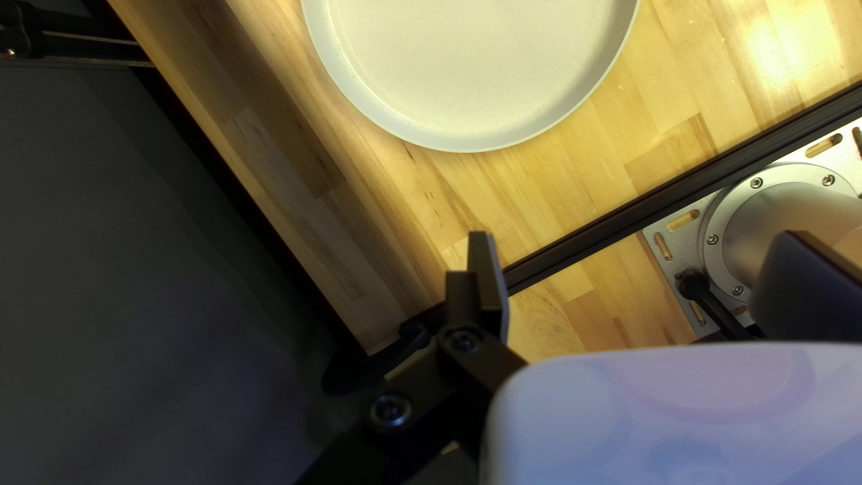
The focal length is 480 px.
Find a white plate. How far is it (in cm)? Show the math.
Location: (465, 73)
Edge pixels: (330, 76), (604, 76)
Span in pixels = 604 - 330 = 274 px
True span ~ 21.3 cm
Depth = focal length * true span / span in pixels = 480 * 21.3 / 274 = 37.3 cm
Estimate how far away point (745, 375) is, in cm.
7.4
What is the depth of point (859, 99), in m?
0.370
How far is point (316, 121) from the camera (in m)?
0.407
